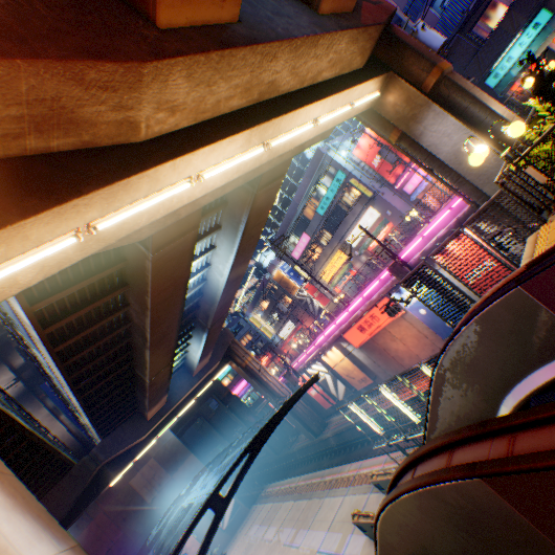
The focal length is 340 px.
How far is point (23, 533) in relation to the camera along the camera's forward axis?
386 cm

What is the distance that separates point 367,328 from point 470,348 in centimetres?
2234

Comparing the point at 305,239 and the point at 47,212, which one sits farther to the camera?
the point at 305,239

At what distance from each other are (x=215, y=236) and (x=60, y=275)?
824 cm

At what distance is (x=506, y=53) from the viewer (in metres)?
19.9

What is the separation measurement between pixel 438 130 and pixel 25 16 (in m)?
12.8

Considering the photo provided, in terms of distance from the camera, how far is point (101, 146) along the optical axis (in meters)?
5.99

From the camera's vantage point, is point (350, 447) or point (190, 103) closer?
point (190, 103)

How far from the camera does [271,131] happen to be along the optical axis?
8.58 metres

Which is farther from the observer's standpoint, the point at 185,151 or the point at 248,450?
the point at 248,450

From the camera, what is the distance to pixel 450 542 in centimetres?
256

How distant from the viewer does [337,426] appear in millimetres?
32262

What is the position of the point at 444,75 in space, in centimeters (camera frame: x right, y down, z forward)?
(632, -760, 1212)

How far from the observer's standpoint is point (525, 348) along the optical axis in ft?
11.1

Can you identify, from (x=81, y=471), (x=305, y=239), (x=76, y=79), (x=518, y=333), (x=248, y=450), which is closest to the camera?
(x=518, y=333)

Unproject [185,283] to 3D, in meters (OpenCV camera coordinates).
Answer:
(-4.09, 0.25, 15.45)

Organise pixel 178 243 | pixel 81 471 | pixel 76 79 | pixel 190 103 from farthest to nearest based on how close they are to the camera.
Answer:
pixel 81 471 → pixel 178 243 → pixel 190 103 → pixel 76 79

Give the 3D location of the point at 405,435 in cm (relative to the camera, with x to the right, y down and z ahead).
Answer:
(531, 648, 1357)

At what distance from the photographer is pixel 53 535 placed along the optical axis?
189 inches

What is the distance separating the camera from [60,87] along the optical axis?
194 inches

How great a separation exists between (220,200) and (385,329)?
51.3 feet

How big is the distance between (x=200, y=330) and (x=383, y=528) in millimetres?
24820

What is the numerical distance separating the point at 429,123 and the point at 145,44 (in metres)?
11.2
